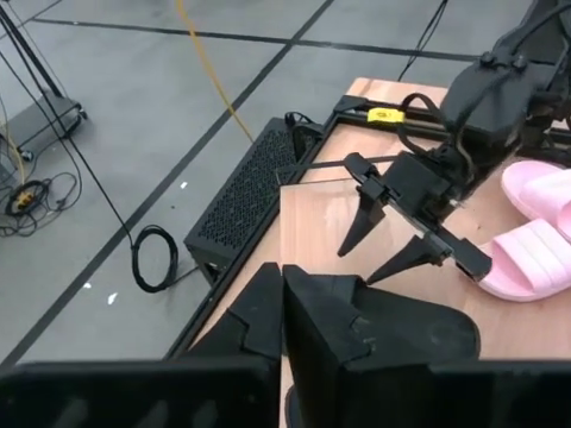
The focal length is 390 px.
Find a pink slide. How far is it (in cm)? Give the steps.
Position in the image: (539, 266)
Edges: (514, 230), (543, 298)
Apparent span = √((543 − 514)² + (298 − 230)²) = 74 px
Physical span ≈ 9.7 cm
Depth = focal length × physical span / apparent span = 390 × 9.7 / 74 = 51.1 cm
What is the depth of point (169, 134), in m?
2.463
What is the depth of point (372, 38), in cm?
266.5
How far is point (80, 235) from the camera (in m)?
2.053
